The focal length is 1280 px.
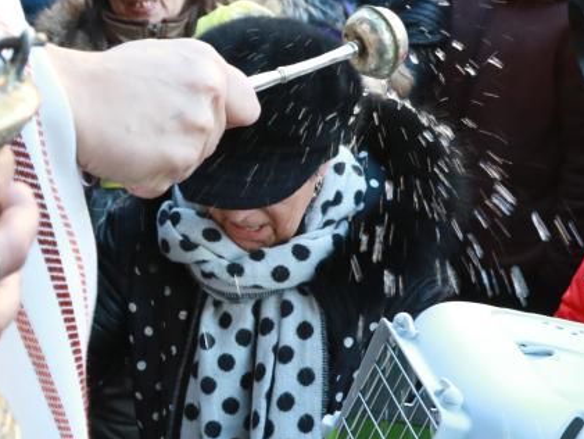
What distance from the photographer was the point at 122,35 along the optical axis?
3016 mm

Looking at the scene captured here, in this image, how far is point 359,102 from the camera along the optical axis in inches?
87.7

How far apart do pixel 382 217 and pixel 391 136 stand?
17 cm

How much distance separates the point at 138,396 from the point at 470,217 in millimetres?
781

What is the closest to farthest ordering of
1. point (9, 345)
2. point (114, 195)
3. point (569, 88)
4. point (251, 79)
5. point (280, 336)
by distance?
point (9, 345)
point (251, 79)
point (280, 336)
point (114, 195)
point (569, 88)

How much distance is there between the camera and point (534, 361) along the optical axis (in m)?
1.41

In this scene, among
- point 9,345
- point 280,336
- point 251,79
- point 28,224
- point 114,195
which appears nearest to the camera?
point 28,224

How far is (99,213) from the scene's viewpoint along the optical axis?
8.61 feet

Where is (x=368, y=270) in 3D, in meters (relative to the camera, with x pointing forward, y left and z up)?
(2.23, -0.13, -0.09)

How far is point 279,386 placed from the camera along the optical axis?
2.15 meters

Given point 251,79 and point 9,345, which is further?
point 251,79

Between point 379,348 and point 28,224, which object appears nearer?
point 28,224

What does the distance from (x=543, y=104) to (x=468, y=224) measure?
32.2 inches

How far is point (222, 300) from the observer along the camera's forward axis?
7.21ft

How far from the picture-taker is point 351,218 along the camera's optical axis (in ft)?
7.21

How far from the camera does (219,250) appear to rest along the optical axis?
83.8 inches

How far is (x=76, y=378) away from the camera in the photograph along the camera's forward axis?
1314 millimetres

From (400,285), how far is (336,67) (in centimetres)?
39

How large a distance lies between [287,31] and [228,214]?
1.05 feet

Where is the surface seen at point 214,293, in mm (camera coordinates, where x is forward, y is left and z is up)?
(2196, 133, -127)

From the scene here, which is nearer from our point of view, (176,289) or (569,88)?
(176,289)

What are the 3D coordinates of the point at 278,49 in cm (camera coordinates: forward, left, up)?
(207, 2, 27)

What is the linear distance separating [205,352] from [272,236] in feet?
0.75
